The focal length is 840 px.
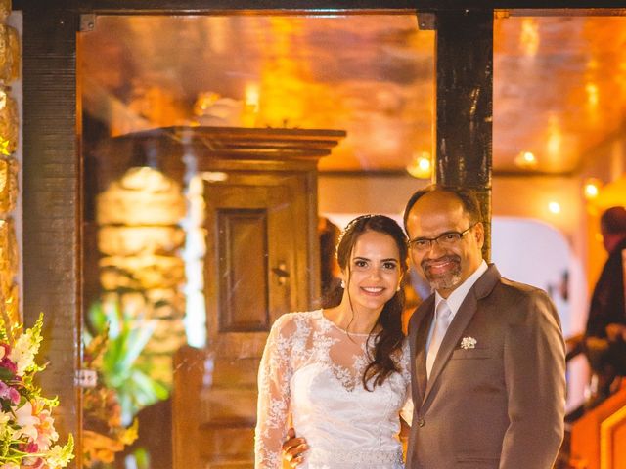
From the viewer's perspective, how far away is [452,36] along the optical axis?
10.8 ft

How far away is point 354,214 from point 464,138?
600 mm

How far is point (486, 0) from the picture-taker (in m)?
3.29

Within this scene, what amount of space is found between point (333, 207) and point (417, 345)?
99cm

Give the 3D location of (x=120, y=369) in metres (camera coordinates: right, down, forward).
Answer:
(-0.84, 0.59, 3.65)

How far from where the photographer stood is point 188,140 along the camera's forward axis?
12.0ft

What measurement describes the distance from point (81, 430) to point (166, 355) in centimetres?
50

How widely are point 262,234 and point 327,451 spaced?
109cm

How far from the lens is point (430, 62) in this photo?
3568 millimetres

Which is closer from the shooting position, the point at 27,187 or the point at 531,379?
the point at 531,379

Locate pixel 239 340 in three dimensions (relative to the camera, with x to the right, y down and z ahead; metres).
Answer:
(-0.32, 0.46, 3.63)

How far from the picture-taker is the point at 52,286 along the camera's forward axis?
329 centimetres

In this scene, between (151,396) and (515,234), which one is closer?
(151,396)

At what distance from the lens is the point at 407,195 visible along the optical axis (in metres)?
3.61

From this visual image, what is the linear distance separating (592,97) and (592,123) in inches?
13.7

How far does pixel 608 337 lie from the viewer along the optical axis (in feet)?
15.5

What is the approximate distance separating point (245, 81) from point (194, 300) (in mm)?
988

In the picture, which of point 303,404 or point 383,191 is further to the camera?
point 383,191

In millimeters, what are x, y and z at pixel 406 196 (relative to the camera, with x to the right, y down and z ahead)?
(403, -162, 3613)

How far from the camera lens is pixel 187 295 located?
368cm

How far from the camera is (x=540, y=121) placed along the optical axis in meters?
4.79

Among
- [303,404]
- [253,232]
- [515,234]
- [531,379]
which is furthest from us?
[515,234]

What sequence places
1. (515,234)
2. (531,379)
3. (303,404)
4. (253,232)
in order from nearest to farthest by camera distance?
(531,379), (303,404), (253,232), (515,234)
